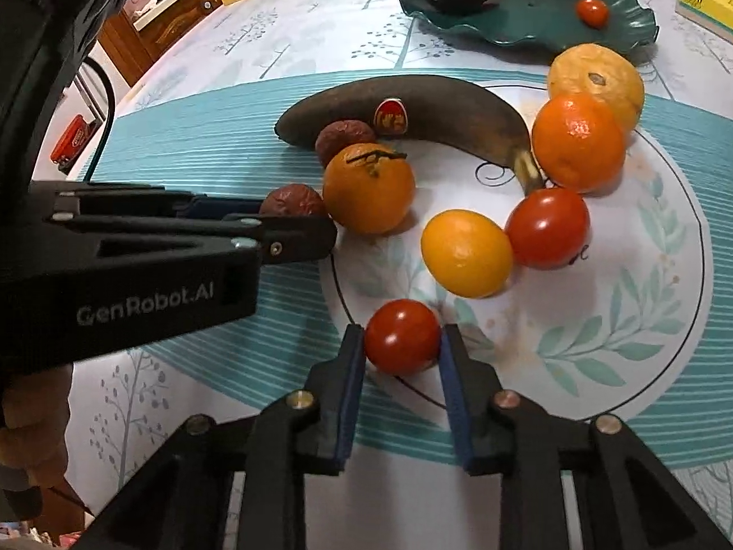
Would a block dropped immediately to the image-left of the wrinkled fruit at <292, 201> crowd the space between the wrinkled fruit at <292, 201> and the cherry tomato at <403, 344>? -> No
Would the wrinkled fruit at <292, 201> have to move rightward in the image to sit directly above or below the yellow citrus? -> Yes
